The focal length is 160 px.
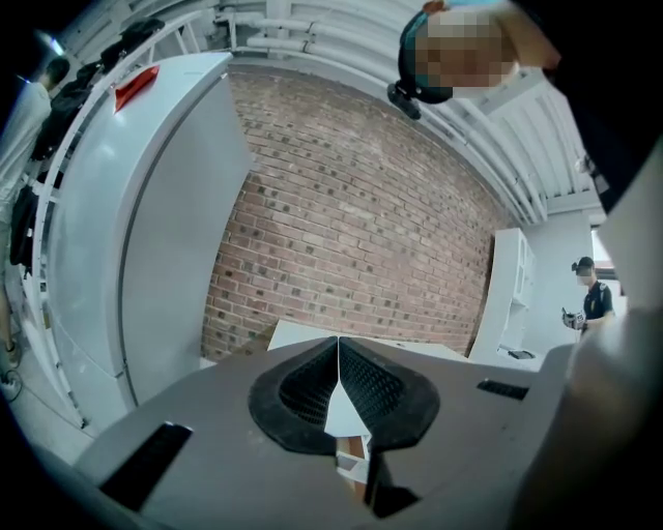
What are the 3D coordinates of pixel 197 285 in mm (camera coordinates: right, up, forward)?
(-565, -92, 518)

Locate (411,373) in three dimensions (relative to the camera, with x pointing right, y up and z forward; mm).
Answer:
(36, -52, 60)

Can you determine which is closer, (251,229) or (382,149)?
(251,229)

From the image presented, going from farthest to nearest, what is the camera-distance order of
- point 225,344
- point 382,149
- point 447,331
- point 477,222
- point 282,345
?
point 477,222
point 447,331
point 382,149
point 225,344
point 282,345

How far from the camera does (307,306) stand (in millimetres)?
804

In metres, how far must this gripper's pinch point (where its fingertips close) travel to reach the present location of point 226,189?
0.716

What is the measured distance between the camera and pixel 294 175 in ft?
2.548

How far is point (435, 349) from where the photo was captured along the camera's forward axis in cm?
88.4

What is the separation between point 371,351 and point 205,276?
2.521ft

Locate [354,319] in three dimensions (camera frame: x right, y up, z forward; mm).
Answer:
(113, -326, 867)

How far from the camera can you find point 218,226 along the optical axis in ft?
1.872

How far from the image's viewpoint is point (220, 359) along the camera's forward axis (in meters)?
0.685

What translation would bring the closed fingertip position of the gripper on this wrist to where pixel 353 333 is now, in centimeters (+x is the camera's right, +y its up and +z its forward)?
(10.1, -36.4, 75.7)

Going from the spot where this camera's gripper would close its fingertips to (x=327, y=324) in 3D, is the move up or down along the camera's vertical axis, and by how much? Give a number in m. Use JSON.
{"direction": "down", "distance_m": 0.289}

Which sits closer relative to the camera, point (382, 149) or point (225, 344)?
point (225, 344)

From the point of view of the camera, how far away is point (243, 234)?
2.376 ft

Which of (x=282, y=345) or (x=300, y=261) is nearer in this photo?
(x=282, y=345)

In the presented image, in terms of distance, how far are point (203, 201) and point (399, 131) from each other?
133.5cm

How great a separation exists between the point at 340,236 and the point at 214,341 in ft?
2.986

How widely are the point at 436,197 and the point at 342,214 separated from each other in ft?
2.557

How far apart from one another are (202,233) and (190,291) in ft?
0.755

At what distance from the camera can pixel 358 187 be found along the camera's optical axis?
2.833ft

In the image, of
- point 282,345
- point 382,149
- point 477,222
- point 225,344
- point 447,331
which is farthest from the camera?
point 477,222

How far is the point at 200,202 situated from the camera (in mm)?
404

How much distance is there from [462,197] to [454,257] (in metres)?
0.568

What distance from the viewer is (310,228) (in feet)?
2.633

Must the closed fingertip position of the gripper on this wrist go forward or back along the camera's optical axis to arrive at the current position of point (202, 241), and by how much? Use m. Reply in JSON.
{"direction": "forward", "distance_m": 0.378}
